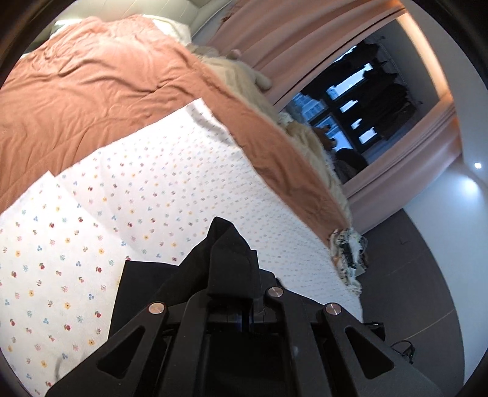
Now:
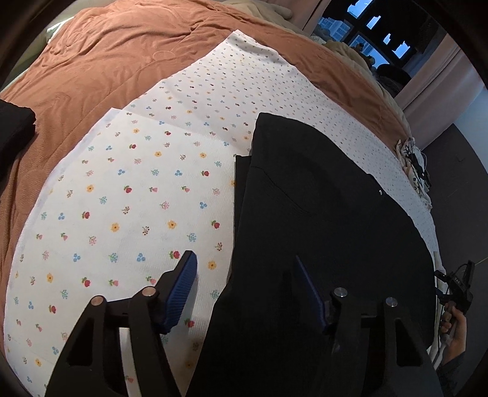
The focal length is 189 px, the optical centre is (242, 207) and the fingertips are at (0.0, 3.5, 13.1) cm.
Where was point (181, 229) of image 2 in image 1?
[73, 311]
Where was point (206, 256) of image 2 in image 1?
[88, 336]
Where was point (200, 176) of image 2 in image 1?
[94, 271]
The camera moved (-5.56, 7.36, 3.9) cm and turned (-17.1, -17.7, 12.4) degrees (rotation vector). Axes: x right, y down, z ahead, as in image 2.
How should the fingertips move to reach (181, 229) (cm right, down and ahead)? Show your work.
In image 1: (73, 311)
Lens distortion: too large to triangulate
Depth by eye: about 14.3 cm
Right of the camera: about -4.8 cm
Down from the camera: about 1.8 cm
Offset = (right, down, depth) - fingertips = (-4.8, 1.8, 14.3) - (0.0, 3.5, 13.1) = (-4.8, -1.7, 1.2) cm
Is that point where the fingertips would close? no
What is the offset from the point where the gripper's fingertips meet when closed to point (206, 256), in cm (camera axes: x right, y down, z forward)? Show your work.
In image 1: (88, 336)
Lens distortion: too large to triangulate
Depth by eye: about 14.2 cm
Right of the camera: about -2.8 cm
Down from the camera: about 3.9 cm
Offset = (right, down, depth) - fingertips = (-2.8, 3.9, 14.2) - (0.0, 3.5, 13.1) = (-2.8, 0.4, 1.1) cm
Is that point where the fingertips would close? maybe
